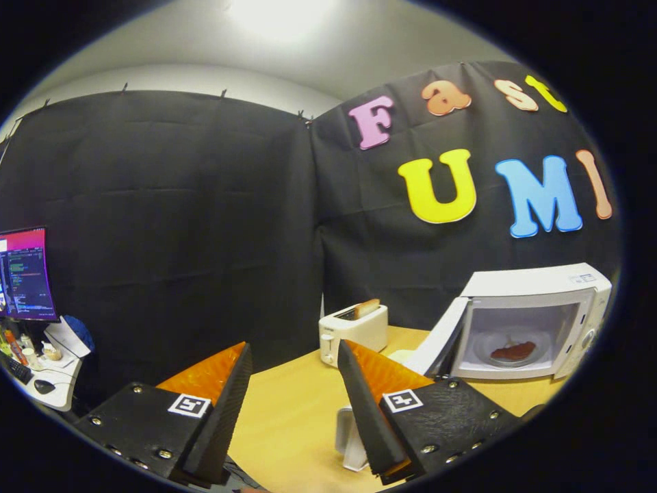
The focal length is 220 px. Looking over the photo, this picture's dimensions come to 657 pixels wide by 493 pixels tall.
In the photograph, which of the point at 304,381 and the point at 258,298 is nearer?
the point at 304,381

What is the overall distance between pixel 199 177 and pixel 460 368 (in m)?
1.03

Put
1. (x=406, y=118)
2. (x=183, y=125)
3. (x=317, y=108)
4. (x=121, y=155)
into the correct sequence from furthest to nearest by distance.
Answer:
(x=317, y=108), (x=406, y=118), (x=183, y=125), (x=121, y=155)

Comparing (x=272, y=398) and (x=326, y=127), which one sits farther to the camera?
(x=326, y=127)

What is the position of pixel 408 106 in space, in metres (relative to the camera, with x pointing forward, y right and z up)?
(0.784, 0.400, 0.728)

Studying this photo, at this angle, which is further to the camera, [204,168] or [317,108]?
[317,108]

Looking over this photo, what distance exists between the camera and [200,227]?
0.71 metres

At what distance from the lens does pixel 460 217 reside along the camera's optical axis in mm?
702

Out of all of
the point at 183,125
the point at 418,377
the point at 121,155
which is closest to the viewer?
the point at 418,377

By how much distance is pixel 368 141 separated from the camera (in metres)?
0.95

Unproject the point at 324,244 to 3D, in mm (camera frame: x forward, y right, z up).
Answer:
(1113, -21, 10)

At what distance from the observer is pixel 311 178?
43.87 inches

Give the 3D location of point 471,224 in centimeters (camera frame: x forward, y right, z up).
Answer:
(67.5, 50.9, 9.1)

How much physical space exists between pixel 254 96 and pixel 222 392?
80.83 inches

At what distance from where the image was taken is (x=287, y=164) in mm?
1030

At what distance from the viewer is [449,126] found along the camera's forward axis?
679 millimetres

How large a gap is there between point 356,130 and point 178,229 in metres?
0.96

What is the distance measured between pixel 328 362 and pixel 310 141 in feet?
4.10

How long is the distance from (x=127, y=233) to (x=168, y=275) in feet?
0.74

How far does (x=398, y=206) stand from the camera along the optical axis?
87.2cm

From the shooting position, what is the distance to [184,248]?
26.22 inches

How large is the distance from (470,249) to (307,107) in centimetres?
196.4

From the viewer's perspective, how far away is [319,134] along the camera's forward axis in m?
1.15
